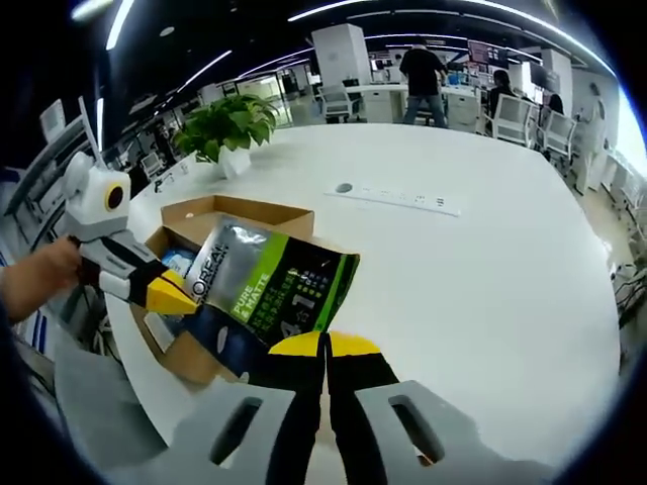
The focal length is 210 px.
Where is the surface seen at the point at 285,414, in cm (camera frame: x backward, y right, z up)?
(-4.4, -1.1, -4.9)

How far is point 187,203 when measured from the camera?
416mm

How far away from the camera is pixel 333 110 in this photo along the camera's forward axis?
2870 millimetres

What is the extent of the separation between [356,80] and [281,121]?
7.014 ft

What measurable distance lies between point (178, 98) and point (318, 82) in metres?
4.14

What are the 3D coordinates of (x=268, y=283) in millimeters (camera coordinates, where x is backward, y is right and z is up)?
(-152, -41, -33)

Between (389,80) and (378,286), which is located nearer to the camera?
(378,286)

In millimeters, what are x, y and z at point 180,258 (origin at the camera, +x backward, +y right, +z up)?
(-342, -276, -37)

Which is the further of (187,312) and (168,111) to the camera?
(168,111)

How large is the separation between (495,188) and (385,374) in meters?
0.52

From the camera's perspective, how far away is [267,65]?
14.748 feet

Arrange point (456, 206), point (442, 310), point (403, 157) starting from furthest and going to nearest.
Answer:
point (403, 157)
point (456, 206)
point (442, 310)

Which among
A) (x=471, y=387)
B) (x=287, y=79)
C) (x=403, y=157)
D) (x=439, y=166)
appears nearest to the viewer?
(x=471, y=387)

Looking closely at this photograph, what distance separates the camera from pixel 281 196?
50.6 cm

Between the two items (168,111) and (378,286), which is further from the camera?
(168,111)

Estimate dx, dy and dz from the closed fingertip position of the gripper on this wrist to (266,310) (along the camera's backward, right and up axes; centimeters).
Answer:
(-1.5, -5.3, 0.4)

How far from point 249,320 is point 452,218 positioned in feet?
1.17

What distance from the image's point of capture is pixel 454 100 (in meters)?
1.89

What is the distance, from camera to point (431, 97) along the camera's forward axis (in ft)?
6.17

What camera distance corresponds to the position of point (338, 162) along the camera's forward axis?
1.926ft

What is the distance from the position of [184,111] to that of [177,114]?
0.23m

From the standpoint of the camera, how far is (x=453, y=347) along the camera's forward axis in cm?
18.8

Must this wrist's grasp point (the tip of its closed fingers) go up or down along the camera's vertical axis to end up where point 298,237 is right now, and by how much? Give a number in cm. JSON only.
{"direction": "up", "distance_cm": 5.7}

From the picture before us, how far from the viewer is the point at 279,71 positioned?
463.5 cm

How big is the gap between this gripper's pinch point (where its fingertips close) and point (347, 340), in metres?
0.04

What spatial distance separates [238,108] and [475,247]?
0.72m

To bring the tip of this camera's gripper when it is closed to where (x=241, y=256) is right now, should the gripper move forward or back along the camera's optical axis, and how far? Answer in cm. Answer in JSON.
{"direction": "forward", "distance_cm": 4.0}
